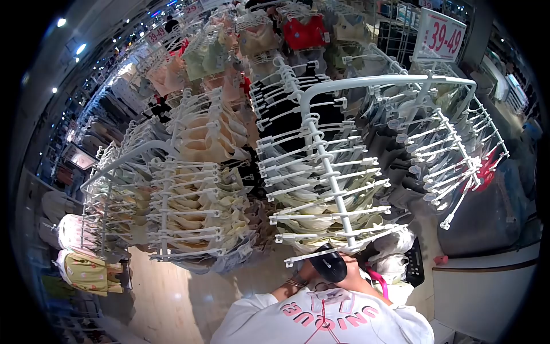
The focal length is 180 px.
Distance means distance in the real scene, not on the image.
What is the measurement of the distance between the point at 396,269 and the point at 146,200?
143.2 cm

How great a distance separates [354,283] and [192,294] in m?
1.776

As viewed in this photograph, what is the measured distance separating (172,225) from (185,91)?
50.0cm

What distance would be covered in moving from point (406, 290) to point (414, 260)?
10.80 inches

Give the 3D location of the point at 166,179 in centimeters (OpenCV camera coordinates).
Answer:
(-30.1, 0.4, 40.4)

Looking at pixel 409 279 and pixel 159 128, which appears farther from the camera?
pixel 409 279

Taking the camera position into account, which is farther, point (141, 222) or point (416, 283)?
point (416, 283)

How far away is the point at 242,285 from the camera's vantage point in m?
1.371

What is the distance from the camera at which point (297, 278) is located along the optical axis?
1.522 feet

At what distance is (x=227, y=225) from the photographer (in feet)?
1.655

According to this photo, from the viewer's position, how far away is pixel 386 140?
485 mm

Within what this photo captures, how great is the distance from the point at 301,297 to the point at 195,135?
731 mm

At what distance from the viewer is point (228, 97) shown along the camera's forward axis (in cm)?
124.7

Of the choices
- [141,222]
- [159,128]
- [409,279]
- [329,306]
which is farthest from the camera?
[409,279]

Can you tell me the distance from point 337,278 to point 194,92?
1.735 meters

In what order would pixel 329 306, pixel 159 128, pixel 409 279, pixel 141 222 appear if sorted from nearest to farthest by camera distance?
pixel 329 306 → pixel 141 222 → pixel 159 128 → pixel 409 279

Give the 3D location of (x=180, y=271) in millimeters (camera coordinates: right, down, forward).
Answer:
(-1074, 1020, 1513)

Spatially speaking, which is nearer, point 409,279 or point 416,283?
point 416,283

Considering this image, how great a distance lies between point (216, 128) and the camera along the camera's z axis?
53.4 cm

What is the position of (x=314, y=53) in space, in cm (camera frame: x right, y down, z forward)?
(30.2, -105.1, 119.8)

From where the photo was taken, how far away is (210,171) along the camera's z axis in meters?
0.465

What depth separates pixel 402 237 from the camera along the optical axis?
0.818 meters

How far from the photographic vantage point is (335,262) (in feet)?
1.162
